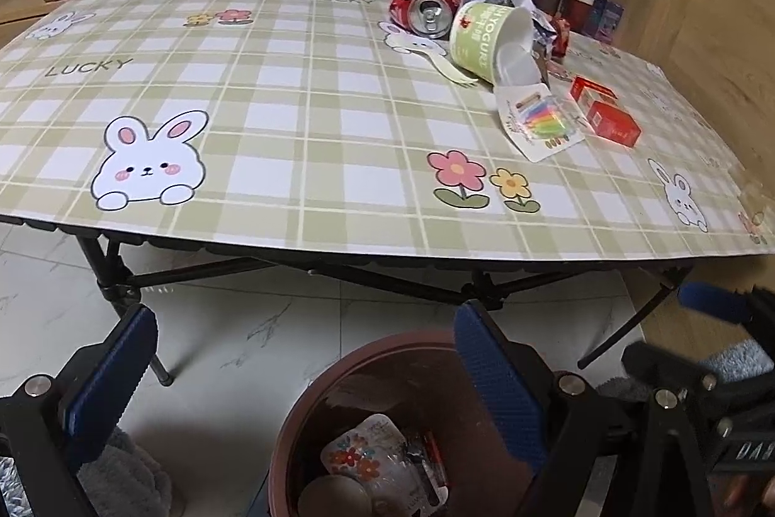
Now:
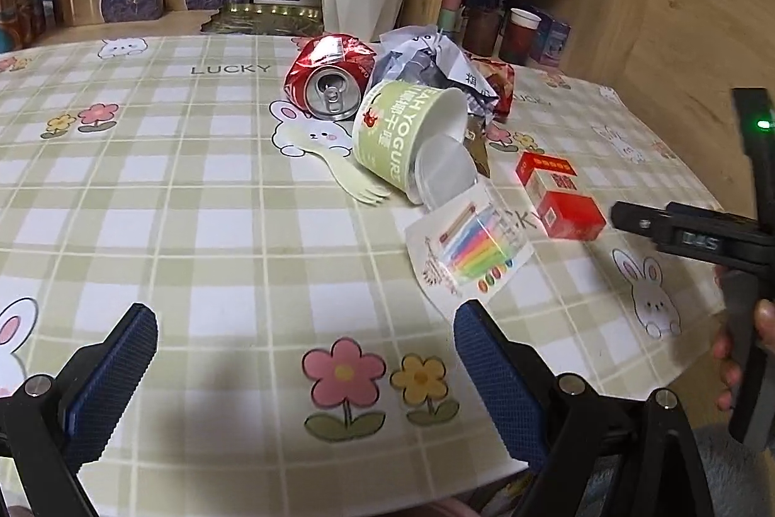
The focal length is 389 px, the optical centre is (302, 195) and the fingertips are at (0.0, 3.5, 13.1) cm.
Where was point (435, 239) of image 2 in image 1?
[513, 104]
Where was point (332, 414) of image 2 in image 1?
[452, 190]
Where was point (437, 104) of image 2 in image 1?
[513, 14]
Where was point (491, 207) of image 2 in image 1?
[552, 98]
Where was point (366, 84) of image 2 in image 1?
[456, 11]
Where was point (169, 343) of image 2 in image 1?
[326, 137]
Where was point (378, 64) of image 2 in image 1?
out of view
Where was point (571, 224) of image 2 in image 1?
[613, 125]
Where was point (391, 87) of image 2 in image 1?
[478, 5]
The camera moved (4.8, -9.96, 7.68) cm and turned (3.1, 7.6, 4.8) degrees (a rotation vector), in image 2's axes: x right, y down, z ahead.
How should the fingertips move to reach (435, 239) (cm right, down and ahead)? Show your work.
In image 1: (513, 104)
Lens distortion: too large to triangulate
Depth ≈ 23.0 cm
Right of the camera ≈ 8.2 cm
Down from the camera ≈ 2.8 cm
From the fingertips = (right, down, depth) - fingertips = (8.2, 2.8, 23.0) - (0.0, 3.5, 13.1) = (8.2, -0.7, 9.9) cm
Is that point where the fingertips would close? no
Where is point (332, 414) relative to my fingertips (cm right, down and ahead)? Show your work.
In image 1: (452, 190)
Lens distortion: too large to triangulate
Depth ≈ 16.1 cm
Right of the camera ≈ 1.4 cm
Down from the camera ≈ 10.3 cm
From the fingertips = (right, down, depth) - fingertips = (1.4, 10.3, 16.1) - (0.0, 3.5, 13.1) = (1.4, 6.8, 3.0) cm
Is that point where the fingertips would close? no
